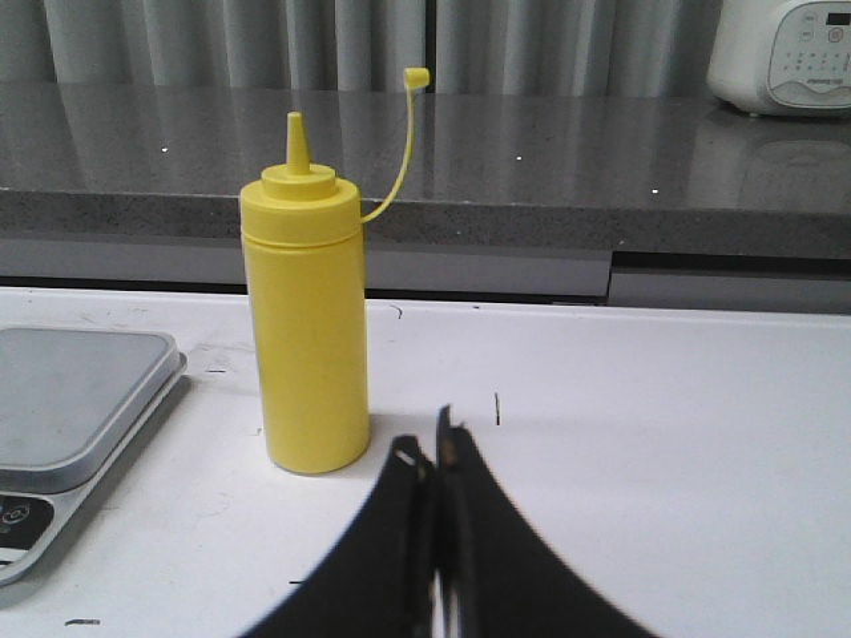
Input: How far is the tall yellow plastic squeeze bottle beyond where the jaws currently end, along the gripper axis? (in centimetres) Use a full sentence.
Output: The approach-axis offset between the TCP and the tall yellow plastic squeeze bottle is 21.4 cm.
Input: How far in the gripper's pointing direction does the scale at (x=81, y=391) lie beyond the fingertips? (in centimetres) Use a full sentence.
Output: In the pointing direction, the distance still to close between the jaws and the scale at (x=81, y=391) is 25.6 cm.
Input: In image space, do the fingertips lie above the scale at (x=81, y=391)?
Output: No.
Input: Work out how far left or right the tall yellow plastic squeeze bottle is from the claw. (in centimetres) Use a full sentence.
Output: In the left-right direction, the tall yellow plastic squeeze bottle is displaced from the claw by 6.4 cm left.
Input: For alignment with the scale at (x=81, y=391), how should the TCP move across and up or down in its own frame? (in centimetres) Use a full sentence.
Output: The in-plane displacement from the gripper axis to the scale at (x=81, y=391) amounts to 21.0 cm left and 11.9 cm down.
